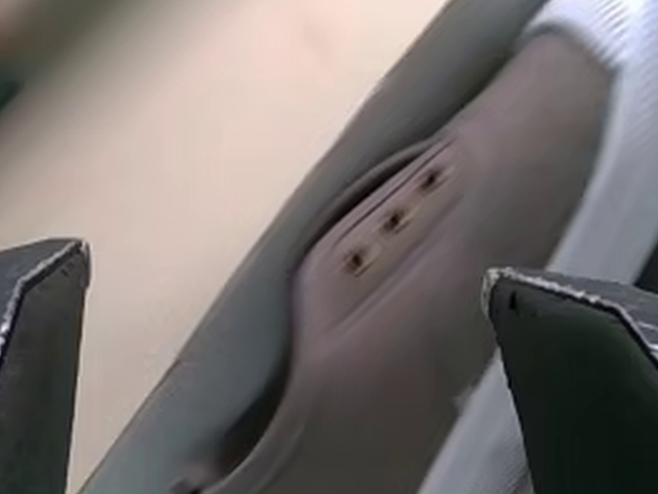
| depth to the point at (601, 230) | 0.224 meters |
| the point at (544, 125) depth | 0.228 meters |
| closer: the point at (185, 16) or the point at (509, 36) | The point at (509, 36) |
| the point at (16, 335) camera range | 0.072 meters |
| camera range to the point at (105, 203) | 0.380 meters |
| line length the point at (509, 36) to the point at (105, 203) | 0.187 meters |
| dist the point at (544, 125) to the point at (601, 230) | 0.026 meters |
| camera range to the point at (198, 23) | 0.411 meters |
